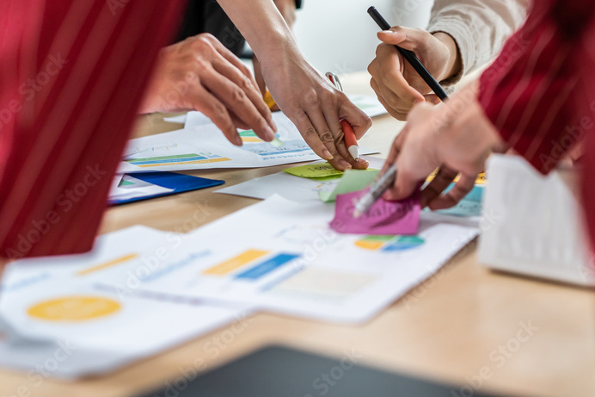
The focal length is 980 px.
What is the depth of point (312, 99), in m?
1.14
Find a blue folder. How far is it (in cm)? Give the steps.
Pixel: (169, 184)
Opposite edges: (111, 202), (223, 180)
Span in pixels = sqrt((223 - 111)**2 + (202 - 180)**2) = 114 px
True span ~ 11.4 cm
Depth = focal length * true span / span in pixels = 980 * 11.4 / 114 = 98.0 cm
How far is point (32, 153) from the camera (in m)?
0.66
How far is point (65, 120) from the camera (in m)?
0.67
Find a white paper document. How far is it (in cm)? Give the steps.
Pixel: (301, 263)
Opposite edges: (105, 273), (476, 234)
Span in pixels = sqrt((476 - 105)**2 + (273 - 234)**2) = 373 px
True span ~ 28.5 cm
Depth = focal length * true span / span in pixels = 980 * 28.5 / 373 = 74.9 cm
